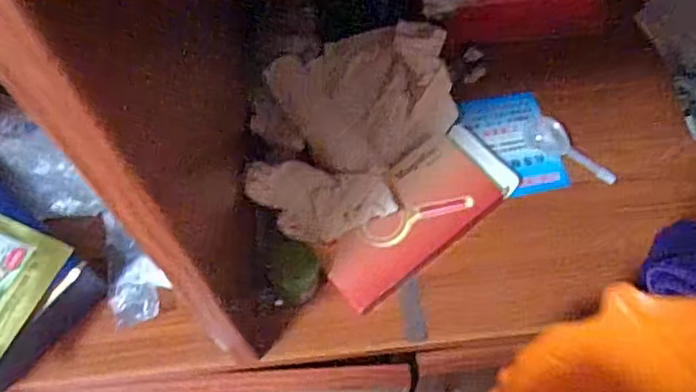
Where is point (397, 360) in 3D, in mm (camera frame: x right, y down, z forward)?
(42, 138, 510)

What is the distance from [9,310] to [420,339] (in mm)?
313

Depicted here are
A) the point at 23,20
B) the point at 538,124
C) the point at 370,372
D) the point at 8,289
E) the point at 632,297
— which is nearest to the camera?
the point at 23,20

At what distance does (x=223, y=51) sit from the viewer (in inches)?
21.84

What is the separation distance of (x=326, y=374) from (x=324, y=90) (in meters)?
0.26

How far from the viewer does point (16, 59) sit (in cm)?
17.0

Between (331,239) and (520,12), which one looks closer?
(331,239)

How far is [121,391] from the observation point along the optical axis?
48.9 centimetres

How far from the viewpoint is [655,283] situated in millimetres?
399

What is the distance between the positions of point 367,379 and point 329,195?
160 millimetres

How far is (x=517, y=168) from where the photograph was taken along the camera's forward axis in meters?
0.57

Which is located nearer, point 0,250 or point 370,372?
point 0,250

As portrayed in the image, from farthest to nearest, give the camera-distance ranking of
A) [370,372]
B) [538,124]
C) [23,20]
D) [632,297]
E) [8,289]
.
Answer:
1. [538,124]
2. [370,372]
3. [8,289]
4. [632,297]
5. [23,20]

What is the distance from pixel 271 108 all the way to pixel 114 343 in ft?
0.80

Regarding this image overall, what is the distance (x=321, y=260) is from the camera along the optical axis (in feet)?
1.66

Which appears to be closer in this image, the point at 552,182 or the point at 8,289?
the point at 8,289

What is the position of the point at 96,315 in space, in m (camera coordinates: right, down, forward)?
(-0.209, 0.099, 0.505)

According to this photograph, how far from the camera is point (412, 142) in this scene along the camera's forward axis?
0.56 metres

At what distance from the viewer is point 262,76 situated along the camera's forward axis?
56.6 centimetres

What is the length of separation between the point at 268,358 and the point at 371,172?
17.5 centimetres

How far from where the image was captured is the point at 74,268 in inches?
18.25

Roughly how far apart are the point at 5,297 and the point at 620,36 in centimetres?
62.7

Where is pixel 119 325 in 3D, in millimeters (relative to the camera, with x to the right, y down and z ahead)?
(-187, 106, 497)
